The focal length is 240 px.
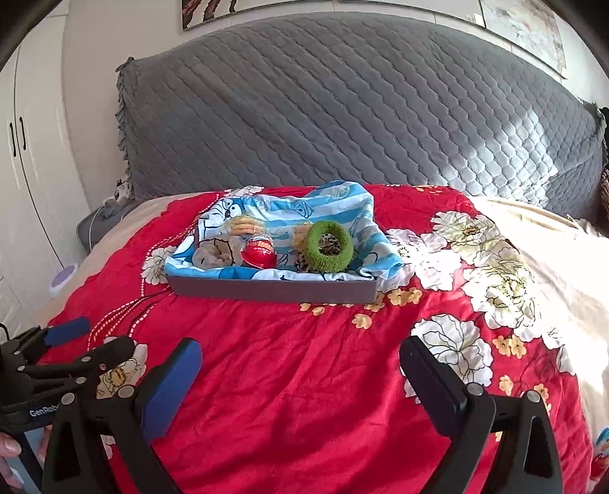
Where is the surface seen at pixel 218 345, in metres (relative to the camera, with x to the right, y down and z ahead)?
(-0.100, 0.113, 0.252)

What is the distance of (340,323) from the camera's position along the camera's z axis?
0.860ft

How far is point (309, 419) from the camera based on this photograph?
0.562 ft

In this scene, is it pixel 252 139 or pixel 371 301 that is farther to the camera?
pixel 252 139

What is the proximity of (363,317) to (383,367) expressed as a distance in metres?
0.07

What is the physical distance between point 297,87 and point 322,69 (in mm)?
91

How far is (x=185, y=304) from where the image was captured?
31.3 centimetres

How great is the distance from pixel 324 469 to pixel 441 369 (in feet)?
0.46

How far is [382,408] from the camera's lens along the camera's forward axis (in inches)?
6.56

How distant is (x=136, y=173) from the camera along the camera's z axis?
28.57 inches

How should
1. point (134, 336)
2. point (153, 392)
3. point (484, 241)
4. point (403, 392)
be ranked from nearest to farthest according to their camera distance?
1. point (153, 392)
2. point (403, 392)
3. point (134, 336)
4. point (484, 241)

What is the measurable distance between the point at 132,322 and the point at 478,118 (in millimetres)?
955

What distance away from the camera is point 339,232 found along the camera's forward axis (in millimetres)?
314

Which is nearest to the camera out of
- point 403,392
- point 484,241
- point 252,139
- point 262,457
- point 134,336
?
point 262,457

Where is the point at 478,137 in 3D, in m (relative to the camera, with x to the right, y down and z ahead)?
(0.521, -0.347, 0.535)

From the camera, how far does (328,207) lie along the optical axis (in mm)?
436

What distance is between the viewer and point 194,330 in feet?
0.90

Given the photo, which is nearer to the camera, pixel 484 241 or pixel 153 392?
pixel 153 392

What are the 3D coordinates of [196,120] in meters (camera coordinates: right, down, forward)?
(-0.333, -0.403, 0.628)

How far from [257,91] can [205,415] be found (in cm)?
73.5

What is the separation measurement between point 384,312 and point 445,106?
63.3cm

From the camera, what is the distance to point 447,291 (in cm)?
26.4

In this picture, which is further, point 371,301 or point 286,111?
point 286,111
